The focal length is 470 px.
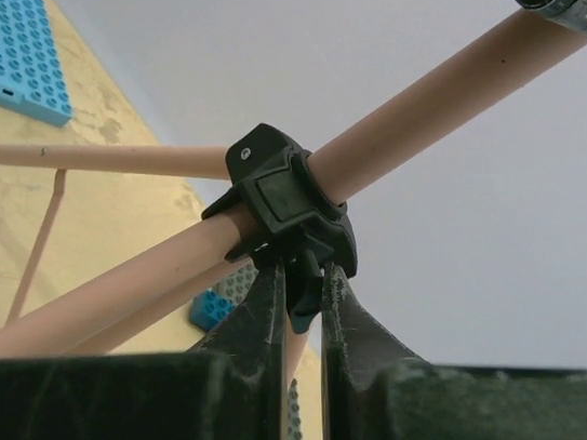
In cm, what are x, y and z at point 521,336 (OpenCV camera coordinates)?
(31.5, 16.1, 63.6)

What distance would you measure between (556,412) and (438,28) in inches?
22.91

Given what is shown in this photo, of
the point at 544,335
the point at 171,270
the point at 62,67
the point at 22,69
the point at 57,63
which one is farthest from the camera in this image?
the point at 544,335

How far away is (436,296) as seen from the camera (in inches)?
25.23

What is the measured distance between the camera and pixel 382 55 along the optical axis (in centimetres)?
56.7

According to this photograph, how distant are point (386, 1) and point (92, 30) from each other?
1.261 ft

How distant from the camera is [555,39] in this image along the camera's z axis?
0.393 feet

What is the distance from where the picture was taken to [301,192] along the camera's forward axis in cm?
14.8

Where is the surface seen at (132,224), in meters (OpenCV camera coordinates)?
(-0.167, 0.004, 0.495)

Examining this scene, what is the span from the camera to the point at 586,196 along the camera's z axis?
0.567 m

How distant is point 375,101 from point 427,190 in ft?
0.437

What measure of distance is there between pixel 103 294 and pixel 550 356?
26.56 inches

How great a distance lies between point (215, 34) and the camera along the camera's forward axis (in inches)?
23.50

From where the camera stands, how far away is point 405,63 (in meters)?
0.564

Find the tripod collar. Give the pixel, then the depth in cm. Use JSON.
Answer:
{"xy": [283, 192], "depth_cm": 14.5}

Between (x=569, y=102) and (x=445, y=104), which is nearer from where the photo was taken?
(x=445, y=104)

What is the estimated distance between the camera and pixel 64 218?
1.385ft

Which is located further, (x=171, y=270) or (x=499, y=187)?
(x=499, y=187)
